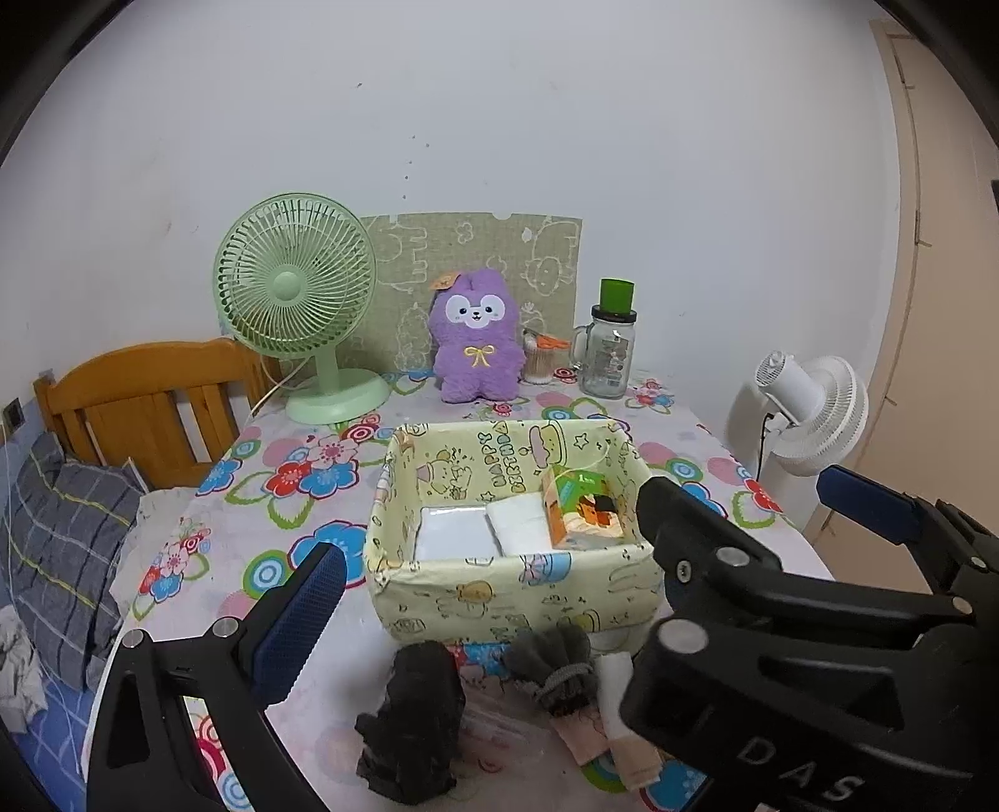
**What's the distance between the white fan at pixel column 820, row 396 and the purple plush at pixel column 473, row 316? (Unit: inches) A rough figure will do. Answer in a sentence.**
Measured point to point, the white fan at pixel column 820, row 396 and the purple plush at pixel column 473, row 316 are 28 inches apart.

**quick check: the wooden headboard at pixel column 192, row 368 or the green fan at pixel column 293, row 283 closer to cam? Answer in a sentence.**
The nearer to the camera, of the wooden headboard at pixel column 192, row 368 and the green fan at pixel column 293, row 283, is the green fan.

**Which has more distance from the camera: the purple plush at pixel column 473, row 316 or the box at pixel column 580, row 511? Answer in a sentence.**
In terms of distance to the camera, between the box at pixel column 580, row 511 and the purple plush at pixel column 473, row 316 the larger belongs to the purple plush.

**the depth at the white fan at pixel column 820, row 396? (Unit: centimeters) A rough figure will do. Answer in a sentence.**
The distance between the lens and the white fan at pixel column 820, row 396 is 60 centimeters.

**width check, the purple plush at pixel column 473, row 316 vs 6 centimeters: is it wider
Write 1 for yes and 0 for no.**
1

